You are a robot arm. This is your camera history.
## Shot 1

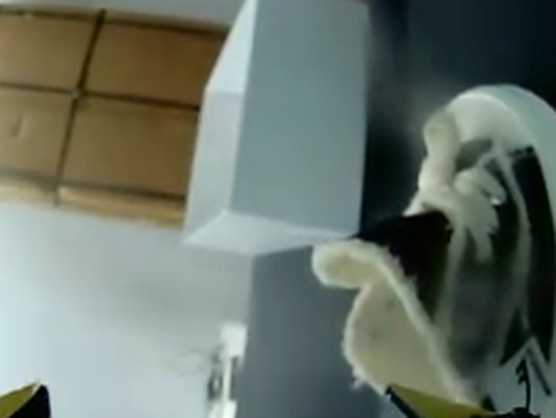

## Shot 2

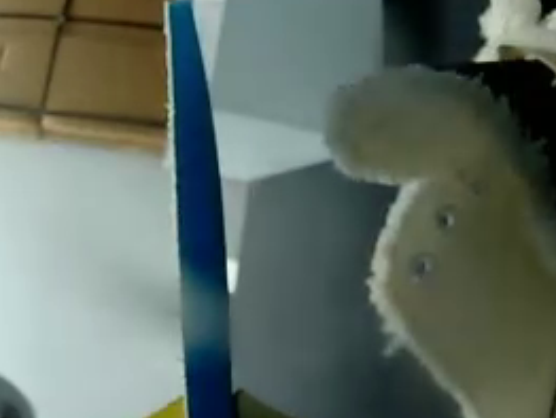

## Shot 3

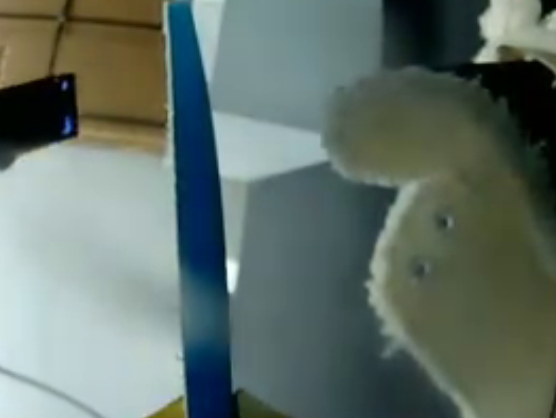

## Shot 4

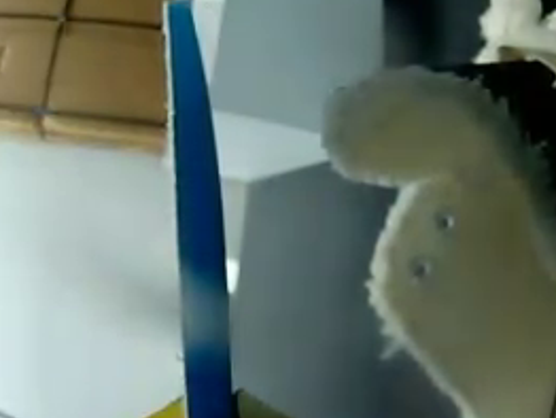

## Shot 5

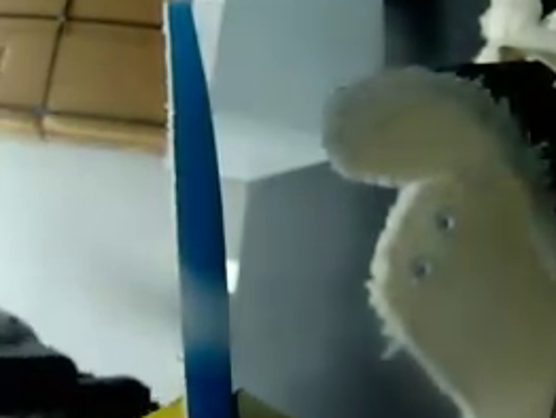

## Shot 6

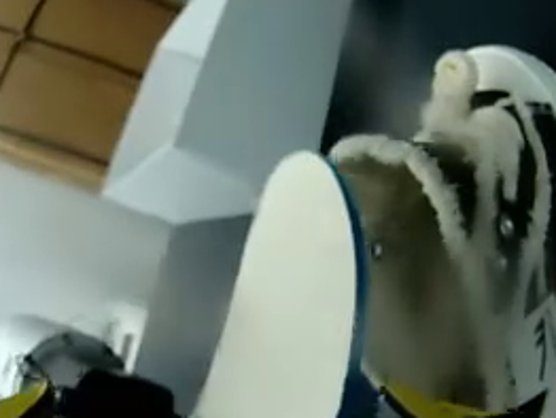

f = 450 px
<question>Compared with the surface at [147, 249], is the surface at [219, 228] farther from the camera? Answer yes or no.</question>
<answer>no</answer>
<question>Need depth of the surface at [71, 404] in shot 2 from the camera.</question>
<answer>1.36 m</answer>
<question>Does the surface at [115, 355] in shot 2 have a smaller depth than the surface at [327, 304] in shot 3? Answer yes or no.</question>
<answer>no</answer>
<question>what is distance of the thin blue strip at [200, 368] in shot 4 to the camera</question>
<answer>0.08 m</answer>
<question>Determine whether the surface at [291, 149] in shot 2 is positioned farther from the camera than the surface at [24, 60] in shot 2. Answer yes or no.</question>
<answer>no</answer>
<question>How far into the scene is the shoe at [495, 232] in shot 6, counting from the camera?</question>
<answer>0.14 m</answer>
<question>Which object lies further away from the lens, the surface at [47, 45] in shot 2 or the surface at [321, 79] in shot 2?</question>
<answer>the surface at [47, 45] in shot 2</answer>
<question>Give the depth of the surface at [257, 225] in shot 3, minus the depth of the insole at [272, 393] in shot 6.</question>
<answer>0.50 m</answer>
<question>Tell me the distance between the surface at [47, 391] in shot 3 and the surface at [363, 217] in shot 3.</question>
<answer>1.42 m</answer>
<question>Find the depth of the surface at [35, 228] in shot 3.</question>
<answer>1.36 m</answer>
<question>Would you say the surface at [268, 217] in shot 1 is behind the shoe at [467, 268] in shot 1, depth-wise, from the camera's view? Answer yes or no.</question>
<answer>yes</answer>
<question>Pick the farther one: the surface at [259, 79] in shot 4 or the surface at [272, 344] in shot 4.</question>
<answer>the surface at [272, 344] in shot 4</answer>
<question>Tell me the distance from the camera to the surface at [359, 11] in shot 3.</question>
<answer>0.37 m</answer>
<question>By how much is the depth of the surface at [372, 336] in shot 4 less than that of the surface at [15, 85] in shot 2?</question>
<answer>0.95 m</answer>
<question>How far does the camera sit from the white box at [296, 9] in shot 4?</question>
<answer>0.35 m</answer>
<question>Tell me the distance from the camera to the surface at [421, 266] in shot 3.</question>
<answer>0.14 m</answer>
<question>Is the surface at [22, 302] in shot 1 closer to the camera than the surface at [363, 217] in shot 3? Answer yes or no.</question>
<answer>no</answer>
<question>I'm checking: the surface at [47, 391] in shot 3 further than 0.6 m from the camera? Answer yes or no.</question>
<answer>yes</answer>
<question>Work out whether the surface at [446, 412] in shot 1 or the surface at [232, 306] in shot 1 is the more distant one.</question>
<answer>the surface at [232, 306] in shot 1</answer>
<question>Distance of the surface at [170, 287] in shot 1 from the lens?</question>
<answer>1.56 m</answer>
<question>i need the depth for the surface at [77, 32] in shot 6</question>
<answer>1.39 m</answer>
